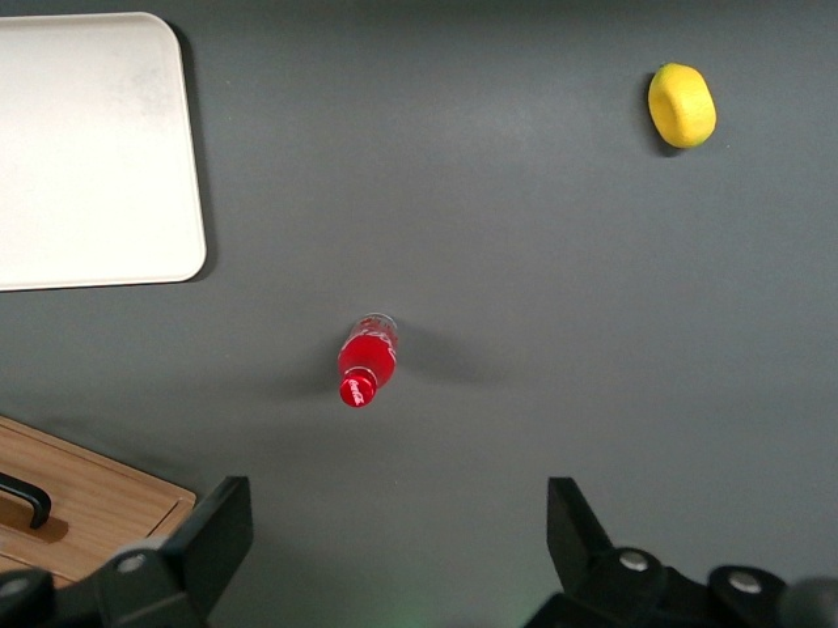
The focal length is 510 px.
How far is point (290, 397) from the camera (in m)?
0.58
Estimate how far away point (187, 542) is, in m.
0.11
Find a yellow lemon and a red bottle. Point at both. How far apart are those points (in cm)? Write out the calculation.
Yellow lemon: at (681, 106), depth ≈ 48.7 cm
Red bottle: at (364, 360), depth ≈ 41.9 cm
Gap in the image plane ≈ 38.4 cm
Depth gap = 48.7 - 41.9 = 6.8 cm
Total distance = √(gap in the image plane² + depth gap²) = √(38.4² + 6.8²) = 39.0 cm
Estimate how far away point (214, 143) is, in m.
0.53
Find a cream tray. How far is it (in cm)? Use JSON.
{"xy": [92, 149], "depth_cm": 53.1}
